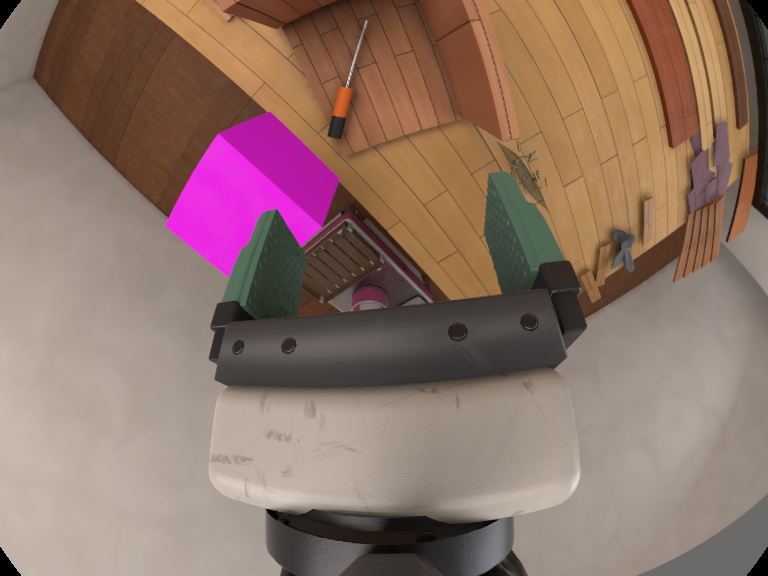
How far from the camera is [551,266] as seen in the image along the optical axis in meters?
0.072

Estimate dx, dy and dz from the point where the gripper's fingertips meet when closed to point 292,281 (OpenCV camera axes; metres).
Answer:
(-0.044, 0.030, 0.001)

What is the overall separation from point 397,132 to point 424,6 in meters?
0.361

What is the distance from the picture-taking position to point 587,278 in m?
1.014

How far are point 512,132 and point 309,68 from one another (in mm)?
526

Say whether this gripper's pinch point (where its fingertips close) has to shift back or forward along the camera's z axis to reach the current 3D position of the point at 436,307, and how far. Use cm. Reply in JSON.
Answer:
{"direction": "back", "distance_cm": 6.0}

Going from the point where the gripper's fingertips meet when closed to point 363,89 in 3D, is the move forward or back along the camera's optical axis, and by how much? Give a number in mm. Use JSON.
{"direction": "forward", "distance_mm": 463}

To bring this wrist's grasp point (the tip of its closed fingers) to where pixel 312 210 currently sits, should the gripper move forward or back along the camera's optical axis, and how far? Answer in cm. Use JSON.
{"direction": "forward", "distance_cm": 25.3}

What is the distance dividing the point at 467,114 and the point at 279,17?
19.84 inches

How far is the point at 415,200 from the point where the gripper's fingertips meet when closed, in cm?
75.2

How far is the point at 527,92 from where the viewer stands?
1.902ft

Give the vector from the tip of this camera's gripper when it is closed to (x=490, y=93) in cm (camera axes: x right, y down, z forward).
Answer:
(17.5, -28.9, 23.3)

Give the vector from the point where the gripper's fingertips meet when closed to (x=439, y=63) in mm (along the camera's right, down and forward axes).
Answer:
(140, -536, 410)

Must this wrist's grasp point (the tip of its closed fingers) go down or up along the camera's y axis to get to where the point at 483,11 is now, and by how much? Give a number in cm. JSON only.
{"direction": "up", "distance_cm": 39.1}

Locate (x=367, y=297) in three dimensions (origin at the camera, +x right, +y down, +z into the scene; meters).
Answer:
(-0.095, 0.055, 1.603)

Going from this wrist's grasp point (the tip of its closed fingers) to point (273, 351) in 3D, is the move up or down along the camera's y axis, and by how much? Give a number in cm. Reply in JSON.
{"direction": "down", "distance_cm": 5.0}

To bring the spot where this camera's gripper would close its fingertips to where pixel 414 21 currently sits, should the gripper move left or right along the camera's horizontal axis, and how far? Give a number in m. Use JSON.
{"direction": "right", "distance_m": 0.074}

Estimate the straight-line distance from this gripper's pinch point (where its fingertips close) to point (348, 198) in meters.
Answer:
1.565

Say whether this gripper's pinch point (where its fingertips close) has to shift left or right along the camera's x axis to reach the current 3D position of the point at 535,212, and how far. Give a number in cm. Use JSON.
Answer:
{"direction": "right", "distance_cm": 5.3}

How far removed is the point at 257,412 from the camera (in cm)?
6.0
